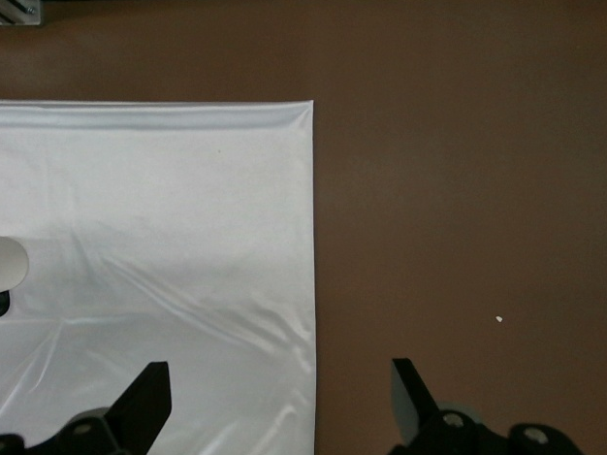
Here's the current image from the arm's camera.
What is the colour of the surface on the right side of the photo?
The surface is brown.

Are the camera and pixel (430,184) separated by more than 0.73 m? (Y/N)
N

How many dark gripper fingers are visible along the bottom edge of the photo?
There are two gripper fingers visible.

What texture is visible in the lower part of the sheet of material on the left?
Wrinkles and creases

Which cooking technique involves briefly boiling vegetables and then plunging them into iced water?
Blanching

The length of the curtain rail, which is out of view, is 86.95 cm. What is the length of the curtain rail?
The curtain rail is 86.95 cm long.

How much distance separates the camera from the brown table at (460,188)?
0.538 m

